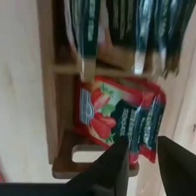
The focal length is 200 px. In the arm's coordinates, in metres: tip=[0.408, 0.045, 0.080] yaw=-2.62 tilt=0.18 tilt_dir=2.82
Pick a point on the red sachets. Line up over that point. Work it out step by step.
Red sachets: pixel (111, 114)
Where the gripper would land: (134, 113)
Gap right in the picture ≈ -0.016 m
Gap up in the picture ≈ -0.005 m
Picture right, in the arm's axes = (cos(yaw), sin(yaw)) = (cos(-2.62), sin(-2.62)) = (-0.867, -0.498)
Picture up, in the arm's axes = (-sin(yaw), cos(yaw)) = (0.498, -0.867)
Move = gap right × picture right + gap up × picture up = -0.016 × (-0.867, -0.498) + (-0.005) × (0.498, -0.867) = (0.011, 0.012) m
New position = tip + move = (0.408, 0.045) + (0.011, 0.012) = (0.419, 0.057) m
Length of the move = √(0.011² + 0.012²) = 0.016 m
Lined up before moving (within 0.02 m)? 0.016 < 0.02, so yes
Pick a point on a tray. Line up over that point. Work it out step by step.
Tray: pixel (61, 165)
Where the gripper would land: (134, 113)
Gap right in the picture ≈ -0.057 m
Gap up in the picture ≈ -0.042 m
Picture right, in the arm's axes = (cos(yaw), sin(yaw)) = (cos(-2.62), sin(-2.62)) = (-0.867, -0.498)
Picture up, in the arm's axes = (-sin(yaw), cos(yaw)) = (0.498, -0.867)
Move = gap right × picture right + gap up × picture up = -0.057 × (-0.867, -0.498) + (-0.042) × (0.498, -0.867) = (0.029, 0.065) m
New position = tip + move = (0.408, 0.045) + (0.029, 0.065) = (0.437, 0.110) m
Length of the move = √(0.029² + 0.065²) = 0.071 m
Lined up before moving (within 0.02 m)? 0.071 ≥ 0.02, so no
